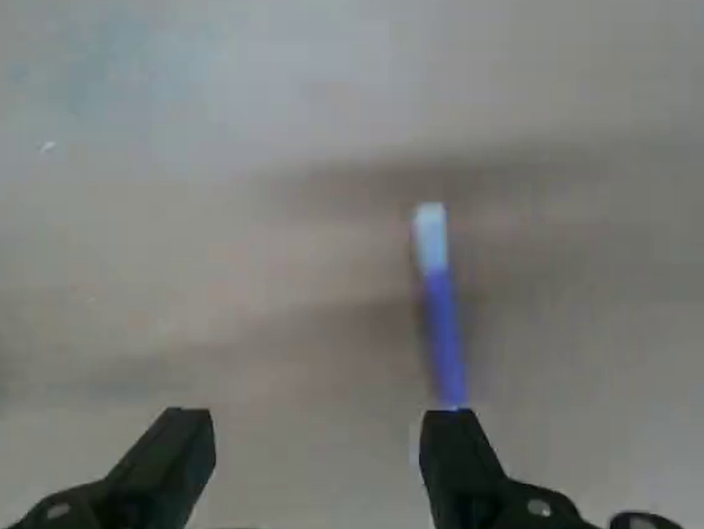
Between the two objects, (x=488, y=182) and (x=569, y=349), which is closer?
(x=488, y=182)

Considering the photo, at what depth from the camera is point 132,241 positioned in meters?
0.29

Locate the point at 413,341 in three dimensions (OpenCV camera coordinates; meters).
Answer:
(0.038, 0.047, 0.298)

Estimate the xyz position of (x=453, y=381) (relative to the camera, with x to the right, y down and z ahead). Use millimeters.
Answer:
(64, 73, 303)

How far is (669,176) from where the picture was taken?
0.26 metres

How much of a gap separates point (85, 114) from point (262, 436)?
0.22 metres

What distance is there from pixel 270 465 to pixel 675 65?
1.103ft

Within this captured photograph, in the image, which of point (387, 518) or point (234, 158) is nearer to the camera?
point (234, 158)

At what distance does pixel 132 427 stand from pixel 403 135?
0.26 m

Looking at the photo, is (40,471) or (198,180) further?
(40,471)

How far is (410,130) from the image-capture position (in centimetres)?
26.2

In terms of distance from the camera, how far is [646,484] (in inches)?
12.68

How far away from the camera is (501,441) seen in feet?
1.04

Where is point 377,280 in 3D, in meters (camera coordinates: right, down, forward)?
(0.015, 0.010, 0.288)

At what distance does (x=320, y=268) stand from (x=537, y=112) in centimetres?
14.7

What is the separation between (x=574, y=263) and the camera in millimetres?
280

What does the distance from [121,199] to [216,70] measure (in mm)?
93

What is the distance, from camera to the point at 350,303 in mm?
293

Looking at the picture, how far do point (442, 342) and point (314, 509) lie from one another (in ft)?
0.51

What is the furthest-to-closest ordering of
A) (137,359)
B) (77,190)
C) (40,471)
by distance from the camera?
(40,471)
(137,359)
(77,190)

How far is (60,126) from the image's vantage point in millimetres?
271

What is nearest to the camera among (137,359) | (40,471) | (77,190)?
(77,190)

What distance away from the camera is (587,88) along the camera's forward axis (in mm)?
252
